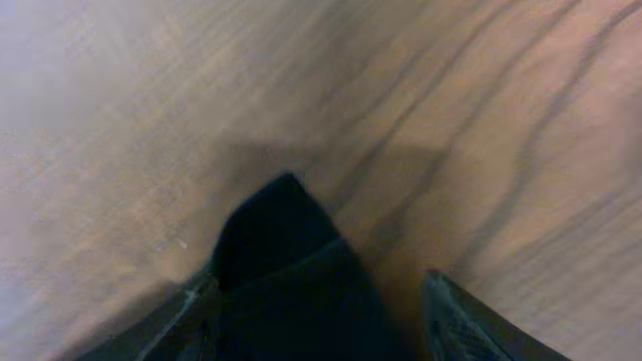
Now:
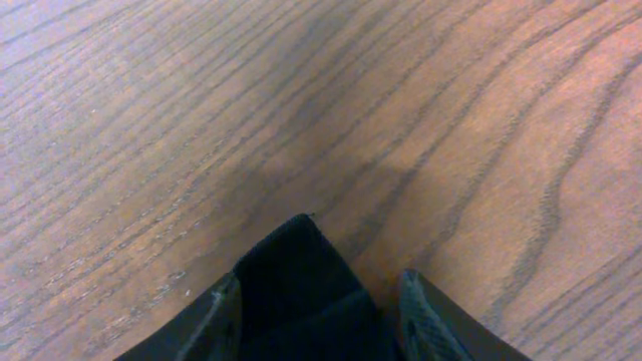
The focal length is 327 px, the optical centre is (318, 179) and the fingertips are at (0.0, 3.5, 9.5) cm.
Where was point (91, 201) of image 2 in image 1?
[97, 163]
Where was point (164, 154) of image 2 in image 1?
[162, 121]
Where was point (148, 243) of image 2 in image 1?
[149, 202]
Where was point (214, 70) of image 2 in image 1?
[209, 41]
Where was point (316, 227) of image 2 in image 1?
[300, 185]
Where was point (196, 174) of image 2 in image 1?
[192, 140]
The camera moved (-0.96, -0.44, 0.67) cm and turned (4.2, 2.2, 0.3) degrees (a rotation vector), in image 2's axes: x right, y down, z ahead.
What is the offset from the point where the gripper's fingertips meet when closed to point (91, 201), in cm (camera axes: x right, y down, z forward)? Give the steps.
In image 1: (97, 163)
Lens distortion: small
With the camera's turn undone = (97, 163) rotated by (-4.2, -2.2, -0.3) degrees = (78, 188)
Disparity in x = 78 - 91 = -13 px
Pixels from centre = 78 - 318 = -240 px
Depth = (focal length * move right - pixels from centre * move ahead) / disparity = (327 * (-0.96) - (-240) * 0.67) / (-13) = (-313.92 - (-160.8)) / (-13) = -153.12 / (-13) = 11.8 cm
Right of the camera = (x - centre x) * depth / focal length = (91 - 318) * 11.8 / 327 = -8.2 cm
Down from the camera = (y - centre y) * depth / focal length = (201 - 179) * 11.8 / 327 = 0.8 cm
From the fingertips = (right, down, depth) - fingertips = (-8.2, 0.8, 11.8) - (0.0, 3.5, 9.5) = (-8.2, -2.7, 2.3) cm
Would the fingertips close on that exact spot? no
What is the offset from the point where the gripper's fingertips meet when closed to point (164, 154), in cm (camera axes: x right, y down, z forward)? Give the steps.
In image 1: (162, 121)
Lens distortion: small
With the camera's turn undone = (162, 121) rotated by (-4.2, -2.2, -0.3) degrees = (148, 145)
Disparity in x = 148 - 164 = -16 px
Pixels from centre = 148 - 318 = -170 px
Depth = (focal length * move right - pixels from centre * move ahead) / disparity = (327 * (-0.96) - (-170) * 0.67) / (-16) = (-313.92 - (-113.9)) / (-16) = -200.02 / (-16) = 12.5 cm
Right of the camera = (x - centre x) * depth / focal length = (164 - 318) * 12.5 / 327 = -5.9 cm
Down from the camera = (y - centre y) * depth / focal length = (154 - 179) * 12.5 / 327 = -1.0 cm
From the fingertips = (right, down, depth) - fingertips = (-5.9, -1.0, 12.5) - (0.0, 3.5, 9.5) = (-5.9, -4.5, 3.0) cm
Would the fingertips close on that exact spot? no
